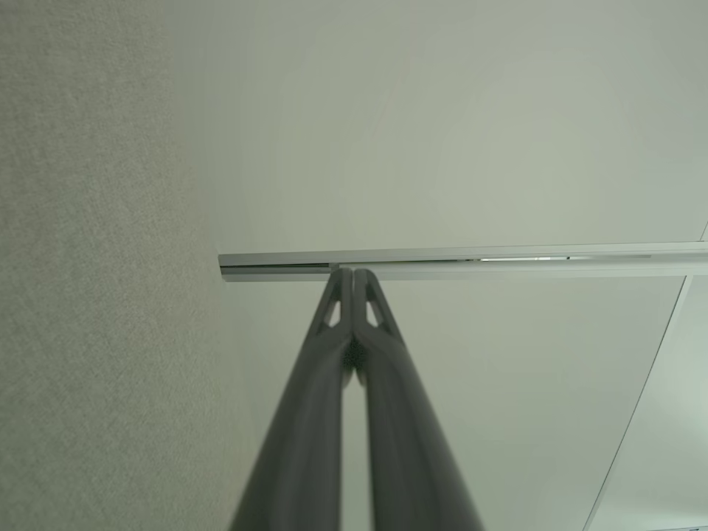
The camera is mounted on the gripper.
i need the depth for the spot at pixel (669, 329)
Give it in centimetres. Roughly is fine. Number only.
74
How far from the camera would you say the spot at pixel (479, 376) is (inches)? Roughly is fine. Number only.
32
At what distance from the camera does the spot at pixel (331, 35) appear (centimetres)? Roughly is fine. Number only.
56
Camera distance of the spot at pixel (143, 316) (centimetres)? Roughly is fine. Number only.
26
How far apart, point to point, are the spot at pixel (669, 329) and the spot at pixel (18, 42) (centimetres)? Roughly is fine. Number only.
104
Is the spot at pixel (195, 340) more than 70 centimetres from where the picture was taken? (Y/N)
N.
